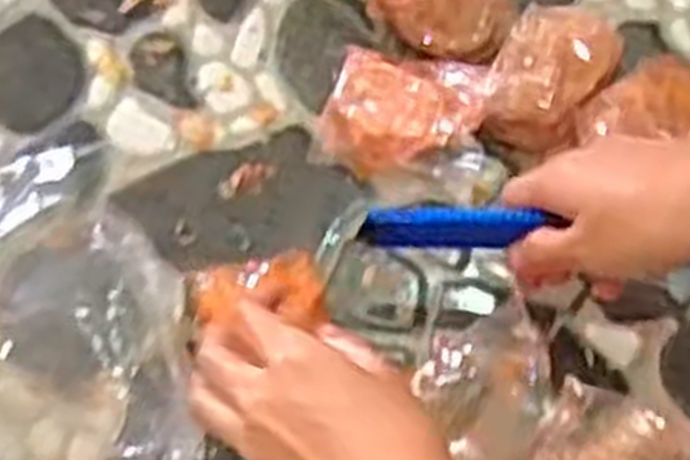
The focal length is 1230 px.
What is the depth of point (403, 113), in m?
0.58
